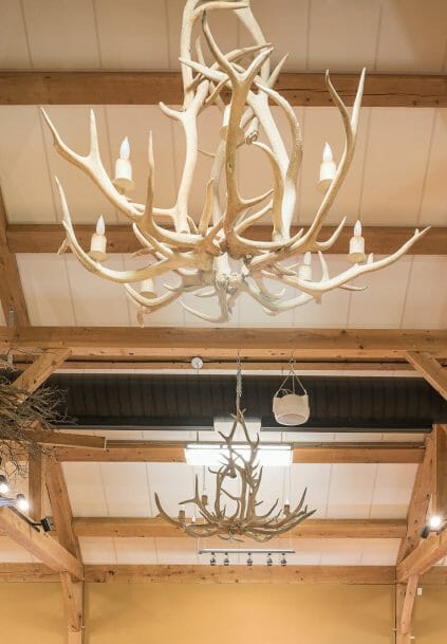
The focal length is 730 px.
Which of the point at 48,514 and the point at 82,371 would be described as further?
the point at 48,514

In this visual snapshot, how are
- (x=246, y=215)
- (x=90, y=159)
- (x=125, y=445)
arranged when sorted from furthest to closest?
1. (x=125, y=445)
2. (x=246, y=215)
3. (x=90, y=159)

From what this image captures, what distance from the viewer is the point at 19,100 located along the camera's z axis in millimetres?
5434

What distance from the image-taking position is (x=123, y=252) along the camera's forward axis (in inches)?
255

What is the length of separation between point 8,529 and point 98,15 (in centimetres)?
525

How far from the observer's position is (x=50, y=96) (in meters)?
5.45

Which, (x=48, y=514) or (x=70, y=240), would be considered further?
(x=48, y=514)

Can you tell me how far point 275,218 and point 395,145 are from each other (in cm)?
331

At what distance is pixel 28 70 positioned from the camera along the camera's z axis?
5449mm

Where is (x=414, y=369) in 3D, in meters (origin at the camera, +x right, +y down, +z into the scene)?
(2.01, 0.50, 7.73)

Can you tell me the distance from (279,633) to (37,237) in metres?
7.32

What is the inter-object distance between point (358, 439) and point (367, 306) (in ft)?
9.82

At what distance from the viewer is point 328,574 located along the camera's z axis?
11.0 meters

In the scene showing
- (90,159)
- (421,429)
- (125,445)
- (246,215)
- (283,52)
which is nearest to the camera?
(90,159)

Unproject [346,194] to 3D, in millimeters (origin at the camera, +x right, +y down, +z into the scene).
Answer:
(1040, -1084, 6223)

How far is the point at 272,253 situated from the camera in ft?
9.56

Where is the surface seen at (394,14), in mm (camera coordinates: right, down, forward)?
(1168, -2099, 5008)

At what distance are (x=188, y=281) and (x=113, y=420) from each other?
4.73 m

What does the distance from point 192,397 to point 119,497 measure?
335 centimetres

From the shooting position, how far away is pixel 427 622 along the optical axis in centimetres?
1079

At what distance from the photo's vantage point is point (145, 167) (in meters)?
5.96

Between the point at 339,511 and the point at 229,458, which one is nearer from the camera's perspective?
the point at 229,458

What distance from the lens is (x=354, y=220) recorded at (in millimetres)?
6480
